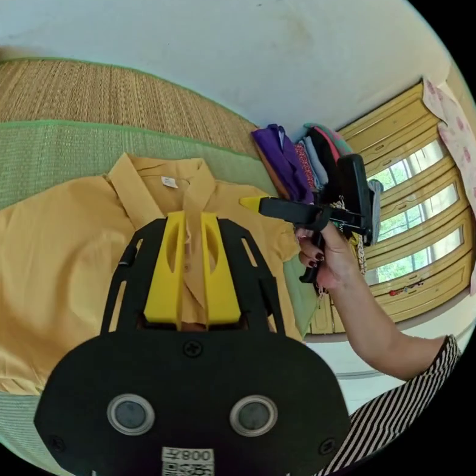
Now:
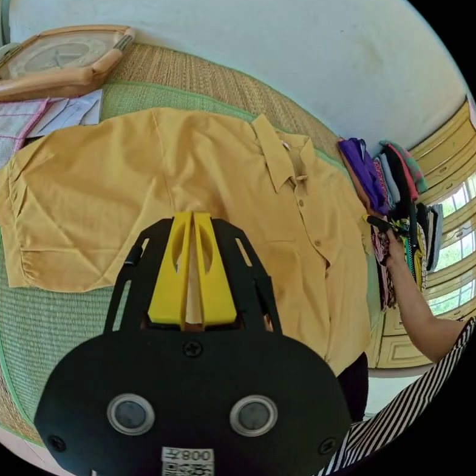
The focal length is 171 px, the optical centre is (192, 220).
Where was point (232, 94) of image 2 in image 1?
[96, 103]
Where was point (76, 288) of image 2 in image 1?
out of view
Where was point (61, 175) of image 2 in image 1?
out of view
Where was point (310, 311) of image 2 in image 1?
hidden
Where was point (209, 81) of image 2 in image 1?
[69, 93]
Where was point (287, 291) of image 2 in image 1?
hidden
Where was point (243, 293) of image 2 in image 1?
on the gripper
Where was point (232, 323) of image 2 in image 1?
on the gripper
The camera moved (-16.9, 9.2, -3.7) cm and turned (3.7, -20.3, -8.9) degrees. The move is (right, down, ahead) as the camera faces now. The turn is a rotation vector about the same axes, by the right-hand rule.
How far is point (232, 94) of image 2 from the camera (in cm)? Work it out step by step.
Match in image 1: (96, 103)
Lens distortion: too large to triangulate
Estimated depth ≈ 40.0 cm
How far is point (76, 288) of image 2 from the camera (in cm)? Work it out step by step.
Match in image 1: out of view, so can't triangulate
Estimated depth ≈ 16.4 cm
